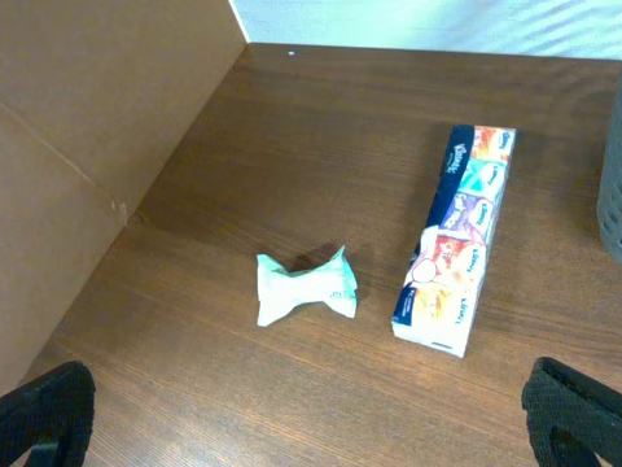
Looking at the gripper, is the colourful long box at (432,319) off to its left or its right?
right

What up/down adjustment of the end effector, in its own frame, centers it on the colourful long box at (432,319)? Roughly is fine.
down 0.18 meters

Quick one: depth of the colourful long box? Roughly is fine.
0.40 meters

